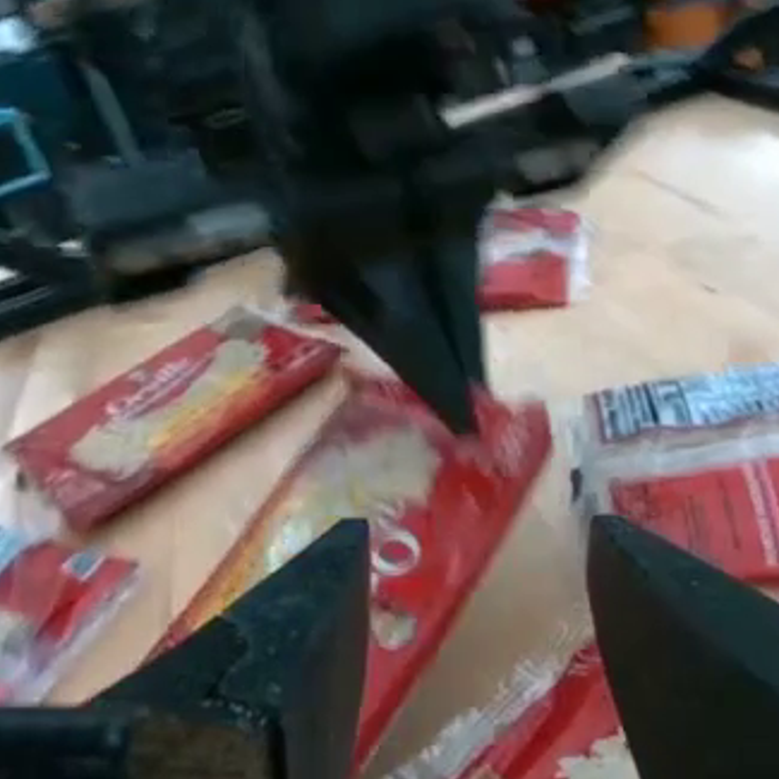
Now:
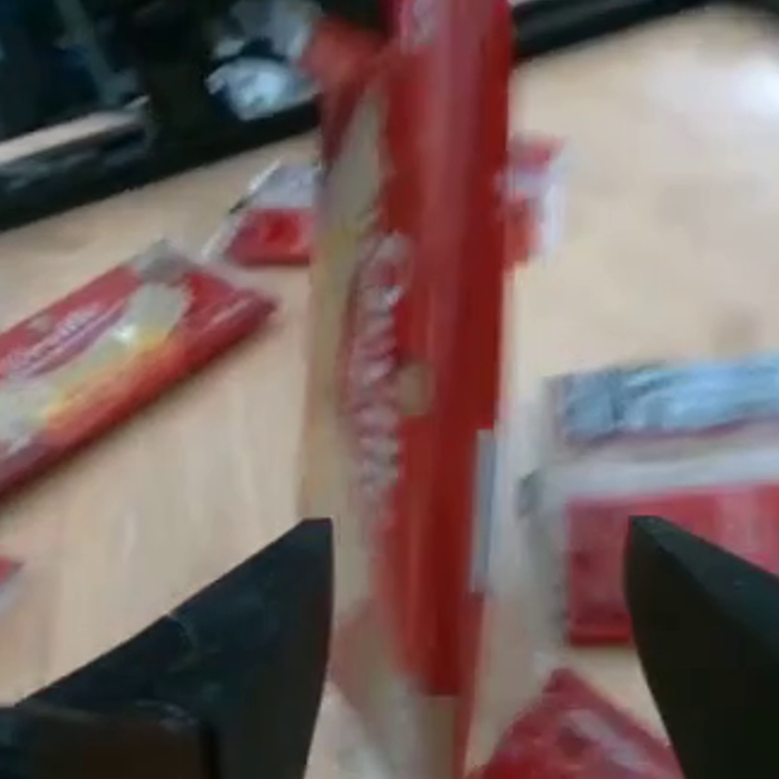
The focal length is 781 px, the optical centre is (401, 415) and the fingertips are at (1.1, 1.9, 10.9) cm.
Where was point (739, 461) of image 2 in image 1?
[754, 443]
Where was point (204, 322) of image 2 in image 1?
[283, 367]
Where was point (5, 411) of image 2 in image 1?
[116, 444]
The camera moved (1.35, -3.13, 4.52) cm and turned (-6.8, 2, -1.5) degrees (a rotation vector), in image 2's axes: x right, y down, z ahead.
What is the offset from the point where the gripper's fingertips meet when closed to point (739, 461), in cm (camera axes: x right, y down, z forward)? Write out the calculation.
Match in image 1: (754, 443)
Lens distortion: small
Corrected for the turn = (754, 443) rotated by (6.8, -2, 1.5) degrees = (723, 359)
Shift in y = 359 − 461 = -102 px
Pixels from centre = 359 − 415 = -56 px
Depth = (focal length × move down − pixels from centre × move ahead) / shift = (781 × (-3.13) − (-56) × 4.52) / (-102) = (-2444.53 − (-253.12)) / (-102) = -2191.41 / (-102) = 21.5 cm
Right of the camera = (x − centre x) × depth / focal length = (739 − 401) × 21.5 / 781 = 9.3 cm
Down from the camera = (y − centre y) × depth / focal length = (461 − 415) × 21.5 / 781 = 1.3 cm
Offset = (right, down, depth) − fingertips = (9.3, 1.3, 21.5) − (1.1, 1.9, 10.9) = (8.2, -0.6, 10.6) cm
Would the fingertips close on that exact spot? no
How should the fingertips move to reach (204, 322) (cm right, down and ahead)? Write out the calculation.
Match in image 1: (283, 367)
Lens distortion: small
Corrected for the turn = (283, 367) rotated by (6.8, -2, 1.5) degrees = (256, 269)
Shift in y = 269 − 322 = -53 px
Pixels from centre = 269 − 415 = -146 px
Depth = (focal length × move down − pixels from centre × move ahead) / shift = (781 × (-3.13) − (-146) × 4.52) / (-53) = (-2444.53 − (-659.92)) / (-53) = -1784.61 / (-53) = 33.7 cm
Right of the camera = (x − centre x) × depth / focal length = (204 − 401) × 33.7 / 781 = -8.5 cm
Down from the camera = (y − centre y) × depth / focal length = (322 − 415) × 33.7 / 781 = -4.0 cm
Offset = (right, down, depth) − fingertips = (-8.5, -4.0, 33.7) − (1.1, 1.9, 10.9) = (-9.6, -5.9, 22.8) cm
Would the fingertips close on that exact spot? no
